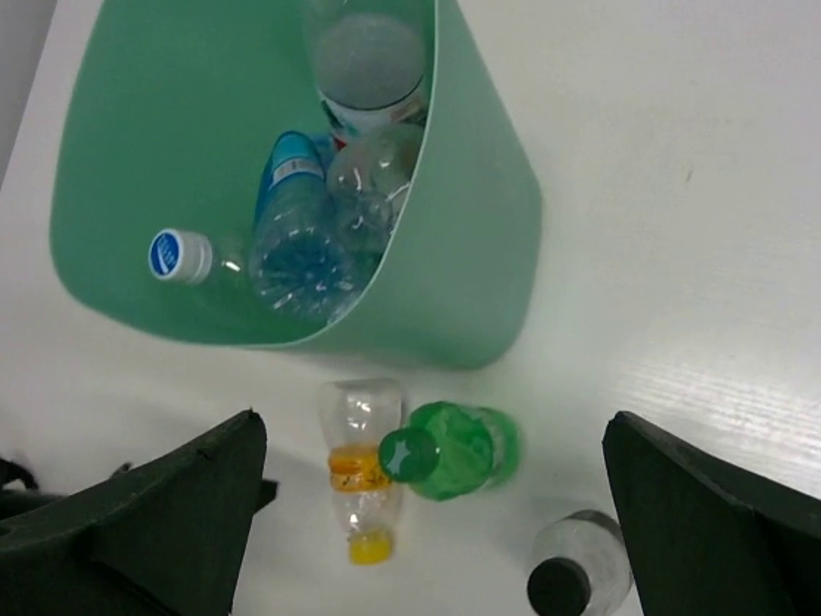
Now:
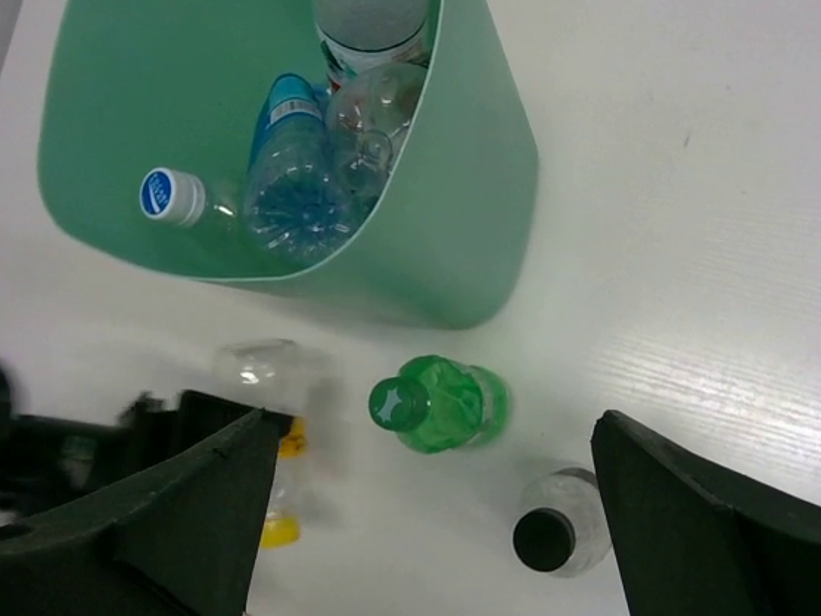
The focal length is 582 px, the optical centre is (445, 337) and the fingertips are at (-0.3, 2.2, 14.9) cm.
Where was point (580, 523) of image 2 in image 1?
[595, 573]
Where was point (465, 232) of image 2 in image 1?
[468, 281]
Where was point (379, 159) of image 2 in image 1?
[380, 219]
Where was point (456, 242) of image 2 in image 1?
[460, 293]
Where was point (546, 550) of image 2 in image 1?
[561, 602]
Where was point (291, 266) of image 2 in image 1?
[296, 323]
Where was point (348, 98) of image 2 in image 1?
[348, 160]
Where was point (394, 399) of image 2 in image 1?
[402, 452]
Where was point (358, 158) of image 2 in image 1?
[359, 218]
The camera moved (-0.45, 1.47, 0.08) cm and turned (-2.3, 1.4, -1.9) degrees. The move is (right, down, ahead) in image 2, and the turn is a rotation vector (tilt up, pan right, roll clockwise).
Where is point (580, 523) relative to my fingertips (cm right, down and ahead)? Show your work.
Same point in image 1: (595, 573)
Lens distortion: small
Without the rotation = (595, 573) rotated by (2.3, -1.4, 1.9) degrees = (570, 549)
Shift in y = 549 - 523 = 26 px
Pixels from centre = 549 - 337 = 212 px
Depth = (focal length × move down - pixels from centre × move ahead) / shift = (582 × 1.47 - 212 × 0.08) / 26 = (855.54 - 16.96) / 26 = 838.58 / 26 = 32.3 cm
Right of the camera = (x - centre x) × depth / focal length = (580 - 445) × 32.3 / 582 = 7.5 cm
Down from the camera = (y - centre y) × depth / focal length = (523 - 337) × 32.3 / 582 = 10.3 cm
Offset = (right, down, depth) - fingertips = (7.5, 10.3, 32.3) - (-0.3, 2.2, 14.9) = (7.8, 8.1, 17.4) cm
Would the fingertips close on that exact spot? no
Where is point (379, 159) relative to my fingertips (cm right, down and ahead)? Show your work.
Same point in image 1: (380, 219)
Lens distortion: small
Without the rotation = (380, 219) rotated by (2.3, -1.4, 1.9) degrees = (369, 192)
Shift in y = 192 - 159 = 33 px
Pixels from centre = 192 - 337 = -145 px
Depth = (focal length × move down - pixels from centre × move ahead) / shift = (582 × 1.47 - (-145) × 0.08) / 33 = (855.54 - (-11.6)) / 33 = 867.14 / 33 = 26.3 cm
Right of the camera = (x - centre x) × depth / focal length = (379 - 445) × 26.3 / 582 = -3.0 cm
Down from the camera = (y - centre y) × depth / focal length = (159 - 337) × 26.3 / 582 = -8.0 cm
Offset = (right, down, depth) - fingertips = (-3.0, -8.0, 26.3) - (-0.3, 2.2, 14.9) = (-2.7, -10.2, 11.4) cm
Would the fingertips close on that exact spot? no
